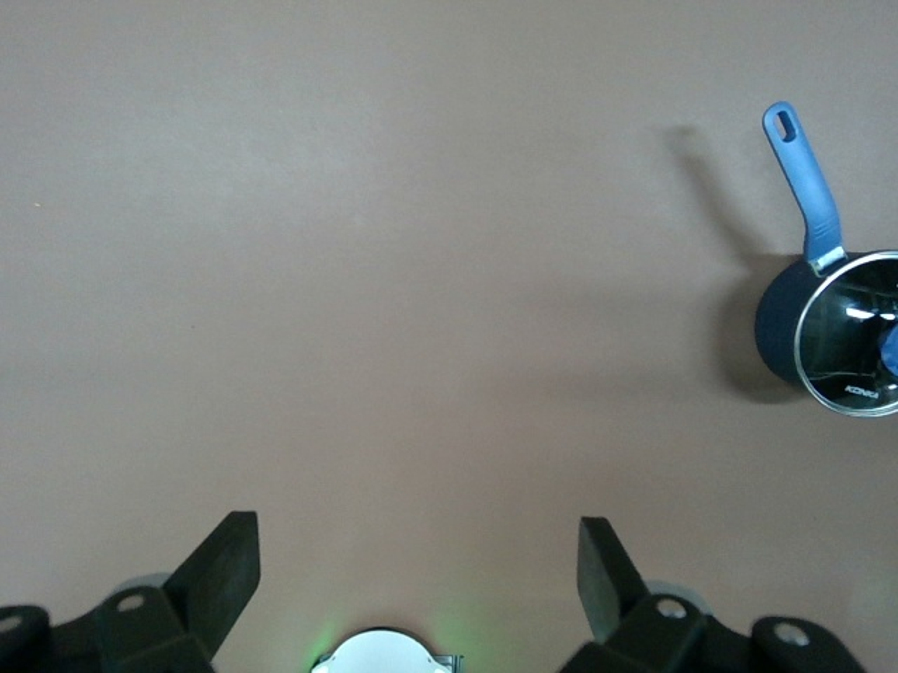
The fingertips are 0.47 m off the tabletop.
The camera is 0.61 m above the tabletop.
